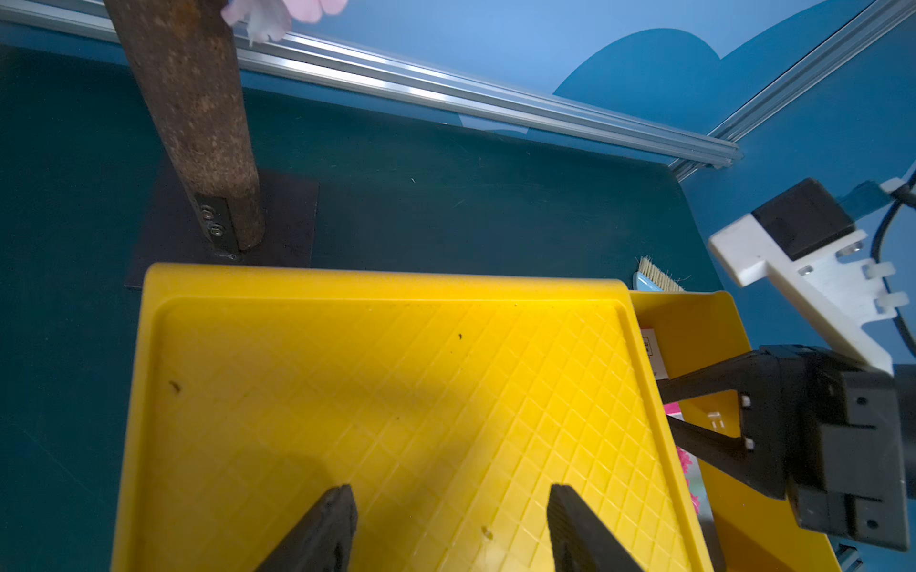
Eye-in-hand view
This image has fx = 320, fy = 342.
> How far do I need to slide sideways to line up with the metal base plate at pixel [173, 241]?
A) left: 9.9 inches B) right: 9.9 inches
A
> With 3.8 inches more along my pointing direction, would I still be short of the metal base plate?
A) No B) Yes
B
